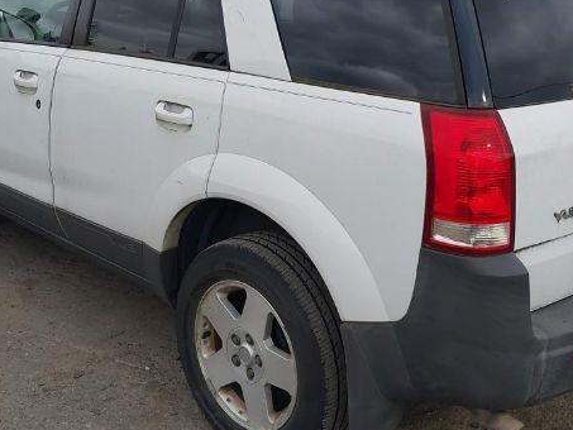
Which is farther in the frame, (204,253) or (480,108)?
(204,253)

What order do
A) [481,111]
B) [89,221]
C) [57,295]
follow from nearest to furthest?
[481,111], [89,221], [57,295]

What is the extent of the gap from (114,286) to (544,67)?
2642 mm

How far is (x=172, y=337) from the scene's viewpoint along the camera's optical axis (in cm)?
374

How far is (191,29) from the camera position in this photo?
292cm

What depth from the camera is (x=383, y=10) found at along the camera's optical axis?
238 centimetres

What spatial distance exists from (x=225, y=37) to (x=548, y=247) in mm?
1267

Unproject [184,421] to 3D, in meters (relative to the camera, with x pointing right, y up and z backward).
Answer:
(-0.38, -0.76, -3.12)

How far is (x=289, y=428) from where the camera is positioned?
268 cm

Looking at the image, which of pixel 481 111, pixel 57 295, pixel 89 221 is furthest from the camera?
pixel 57 295

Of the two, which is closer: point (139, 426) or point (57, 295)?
point (139, 426)

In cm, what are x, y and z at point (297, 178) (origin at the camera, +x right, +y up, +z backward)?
(3, 11, -248)

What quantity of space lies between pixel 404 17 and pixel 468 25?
0.20m

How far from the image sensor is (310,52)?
253 centimetres

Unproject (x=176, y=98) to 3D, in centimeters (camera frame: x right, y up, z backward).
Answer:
(-39, 41, -287)

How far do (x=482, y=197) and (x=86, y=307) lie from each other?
2418 mm

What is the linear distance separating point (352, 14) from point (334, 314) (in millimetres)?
909

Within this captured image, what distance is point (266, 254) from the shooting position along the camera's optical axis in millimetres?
2579

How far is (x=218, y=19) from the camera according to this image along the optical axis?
282cm

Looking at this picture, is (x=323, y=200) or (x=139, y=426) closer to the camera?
(x=323, y=200)

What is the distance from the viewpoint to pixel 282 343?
2714 mm

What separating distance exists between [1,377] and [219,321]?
43.0 inches

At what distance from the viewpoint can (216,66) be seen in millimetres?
2791
